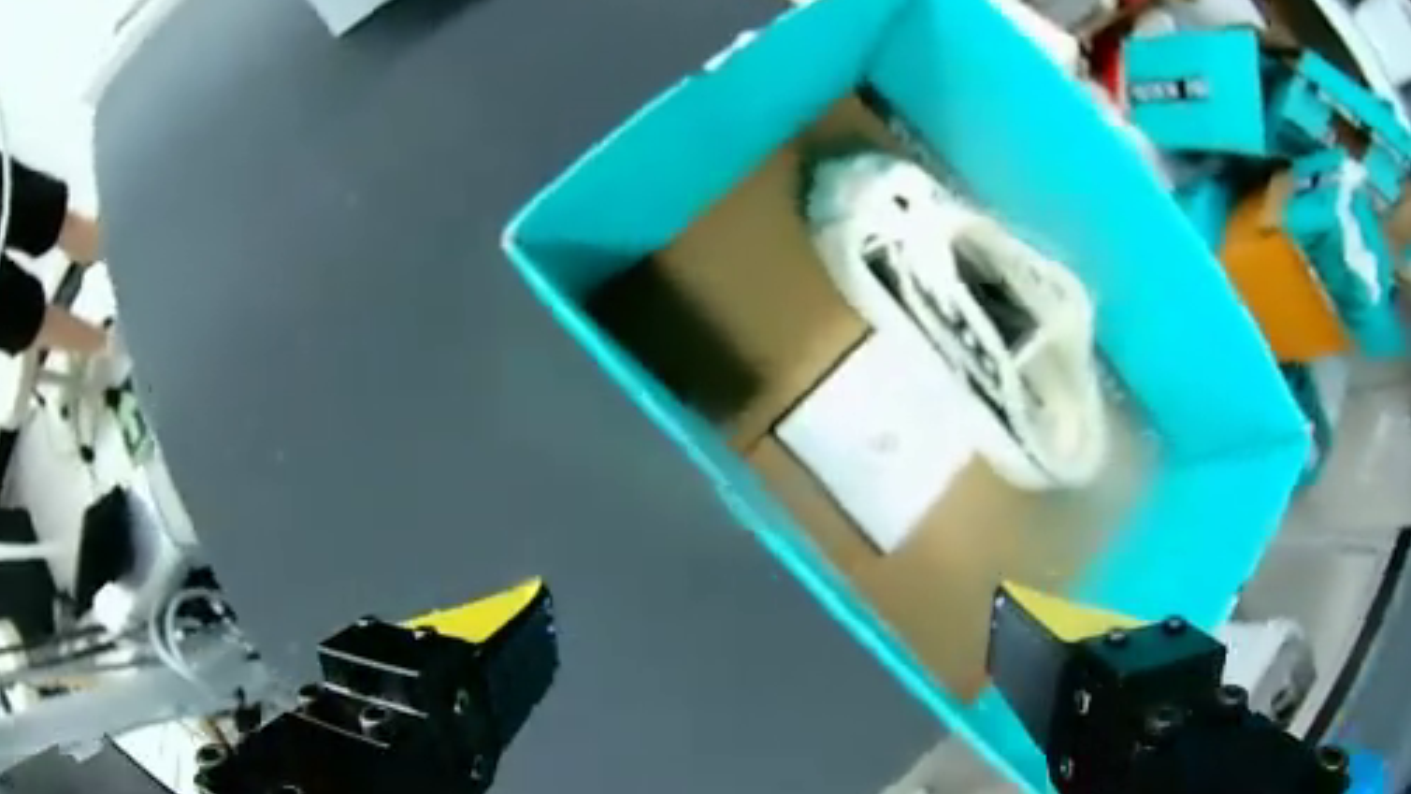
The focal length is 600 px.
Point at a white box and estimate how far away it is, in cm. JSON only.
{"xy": [879, 436], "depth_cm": 39.3}
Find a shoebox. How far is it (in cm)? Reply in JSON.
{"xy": [669, 248], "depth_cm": 38.5}
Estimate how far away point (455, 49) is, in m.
0.383
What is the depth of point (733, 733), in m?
0.355
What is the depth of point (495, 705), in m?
0.081
